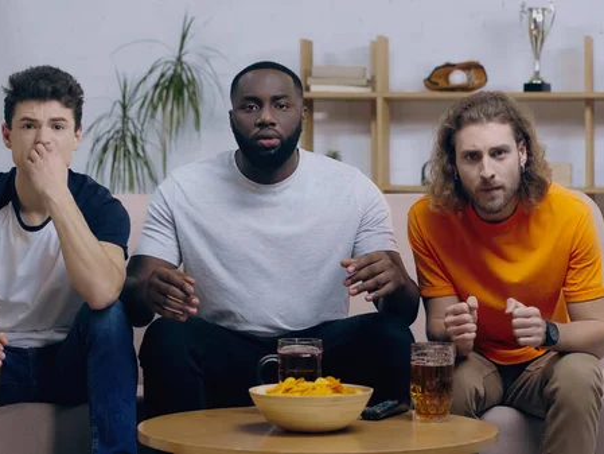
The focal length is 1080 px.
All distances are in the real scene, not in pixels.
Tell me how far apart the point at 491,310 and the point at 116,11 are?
285 cm

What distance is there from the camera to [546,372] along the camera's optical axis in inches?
90.3

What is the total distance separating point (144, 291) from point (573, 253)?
96cm

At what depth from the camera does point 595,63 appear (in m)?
4.68

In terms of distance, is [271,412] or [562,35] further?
[562,35]

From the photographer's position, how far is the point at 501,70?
4.70 m

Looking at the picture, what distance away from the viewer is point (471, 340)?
2271mm

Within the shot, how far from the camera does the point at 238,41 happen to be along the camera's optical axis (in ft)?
15.6

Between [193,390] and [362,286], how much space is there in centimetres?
42

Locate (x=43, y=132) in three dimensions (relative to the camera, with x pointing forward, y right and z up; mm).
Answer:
(2407, -582, 212)

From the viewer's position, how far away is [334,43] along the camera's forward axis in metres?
4.73

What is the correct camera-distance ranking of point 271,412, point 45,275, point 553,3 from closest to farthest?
point 271,412
point 45,275
point 553,3

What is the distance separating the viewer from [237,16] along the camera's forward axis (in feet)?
15.6

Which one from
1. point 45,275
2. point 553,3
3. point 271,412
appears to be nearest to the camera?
point 271,412

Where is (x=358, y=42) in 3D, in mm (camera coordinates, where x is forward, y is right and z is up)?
(4738, 248, 809)

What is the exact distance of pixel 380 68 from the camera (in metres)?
4.58

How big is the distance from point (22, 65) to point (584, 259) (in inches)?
121

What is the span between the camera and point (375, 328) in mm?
2378

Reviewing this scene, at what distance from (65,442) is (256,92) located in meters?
0.93

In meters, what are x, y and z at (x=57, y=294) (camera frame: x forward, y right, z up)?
(2.40, -0.55, -0.15)

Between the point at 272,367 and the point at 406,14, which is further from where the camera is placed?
the point at 406,14

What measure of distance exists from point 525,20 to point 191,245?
2.58 m

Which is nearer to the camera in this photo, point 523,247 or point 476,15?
point 523,247
